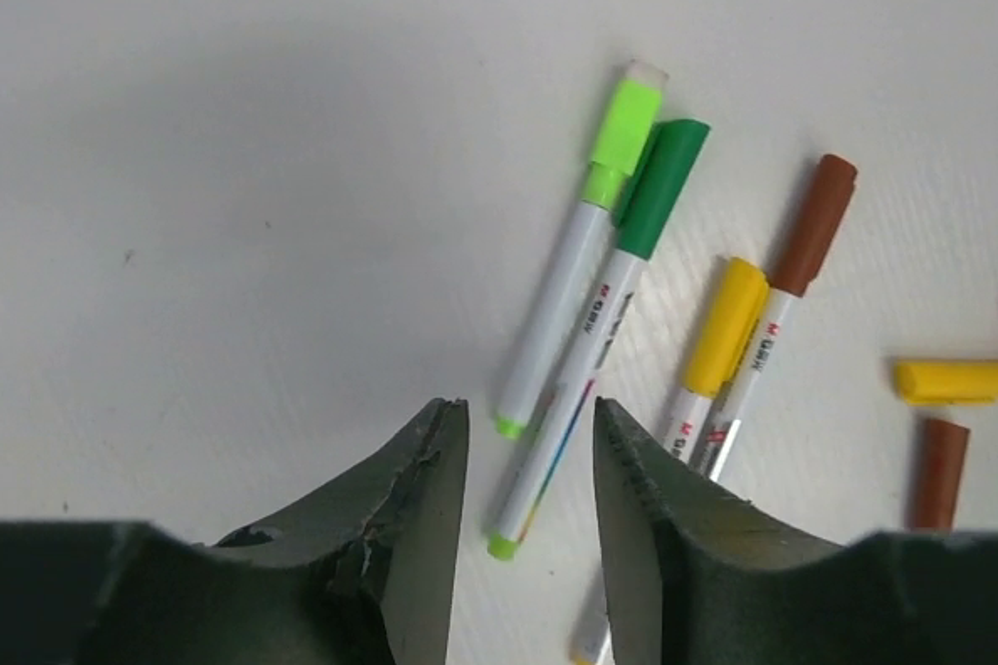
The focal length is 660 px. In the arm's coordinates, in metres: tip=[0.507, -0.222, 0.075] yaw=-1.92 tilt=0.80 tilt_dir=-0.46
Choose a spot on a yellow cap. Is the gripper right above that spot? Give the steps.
Yellow cap: at (924, 383)
Where the gripper would land: (513, 381)
Offset right in the image: about 0.126 m
Offset up in the image: about -0.001 m
Image right, in the arm's axes = (cos(yaw), sin(yaw)) = (cos(-1.92), sin(-1.92)) = (-0.342, -0.940)
Image up, in the arm's axes = (-sin(yaw), cos(yaw)) = (0.940, -0.342)
Move = offset right * image right + offset up * image up = 0.126 * (-0.342, -0.940) + (-0.001) * (0.940, -0.342) = (-0.044, -0.118) m
Goal = tip + move = (0.507, -0.222) + (-0.044, -0.118) = (0.463, -0.340) m
Length of the move = sqrt((-0.044)^2 + (-0.118)^2) = 0.126 m
Lined up (within 0.02 m)? 0.126 >= 0.02, so no
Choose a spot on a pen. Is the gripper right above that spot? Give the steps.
Pen: at (637, 94)
Where the gripper would land: (513, 381)
Offset right in the image: about 0.033 m
Offset up in the image: about 0.080 m
Image right, in the arm's axes = (cos(yaw), sin(yaw)) = (cos(-1.92), sin(-1.92)) = (-0.342, -0.940)
Image up, in the arm's axes = (-sin(yaw), cos(yaw)) = (0.940, -0.342)
Move = offset right * image right + offset up * image up = 0.033 * (-0.342, -0.940) + 0.080 * (0.940, -0.342) = (0.064, -0.058) m
Goal = tip + move = (0.507, -0.222) + (0.064, -0.058) = (0.571, -0.280) m
Length of the move = sqrt(0.064^2 + (-0.058)^2) = 0.086 m
Lined up (within 0.02 m)? 0.086 >= 0.02, so no
